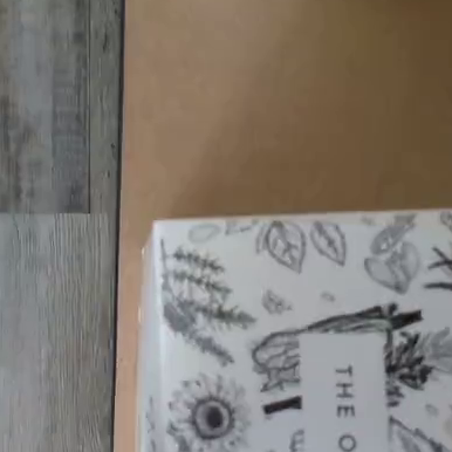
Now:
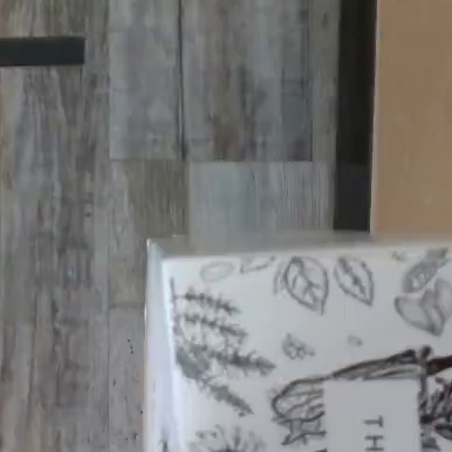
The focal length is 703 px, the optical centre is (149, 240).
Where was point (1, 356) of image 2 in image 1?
out of view
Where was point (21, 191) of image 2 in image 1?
out of view
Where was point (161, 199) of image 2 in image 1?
out of view
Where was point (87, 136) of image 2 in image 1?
out of view
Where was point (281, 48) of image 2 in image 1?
[52, 76]
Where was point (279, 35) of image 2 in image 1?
[49, 60]
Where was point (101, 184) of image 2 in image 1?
out of view
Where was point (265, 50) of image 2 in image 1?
[32, 78]
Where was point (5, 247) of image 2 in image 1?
out of view
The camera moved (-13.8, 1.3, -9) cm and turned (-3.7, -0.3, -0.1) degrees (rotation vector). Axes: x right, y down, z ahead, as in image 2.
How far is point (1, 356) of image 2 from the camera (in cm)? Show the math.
Match in image 1: out of view, so can't triangulate
Estimated depth ≈ 46.5 cm
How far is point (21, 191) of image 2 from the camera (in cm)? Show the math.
Match in image 1: out of view, so can't triangulate
Estimated depth ≈ 46.5 cm
